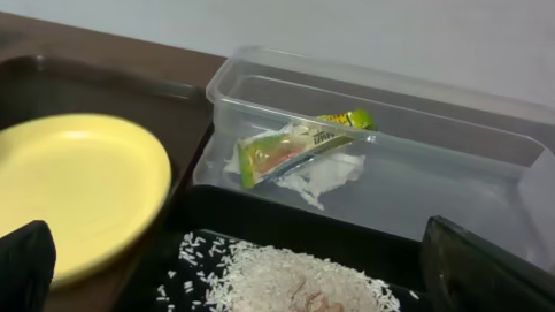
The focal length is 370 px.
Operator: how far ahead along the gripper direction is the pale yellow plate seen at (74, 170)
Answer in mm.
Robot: 218 millimetres.
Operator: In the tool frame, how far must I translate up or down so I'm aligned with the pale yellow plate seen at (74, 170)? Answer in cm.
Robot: Down: 11.7 centimetres.
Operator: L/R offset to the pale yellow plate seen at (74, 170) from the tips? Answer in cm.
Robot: Left: 14.5 centimetres.
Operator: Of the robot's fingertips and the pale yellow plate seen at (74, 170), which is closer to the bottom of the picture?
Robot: The robot's fingertips.
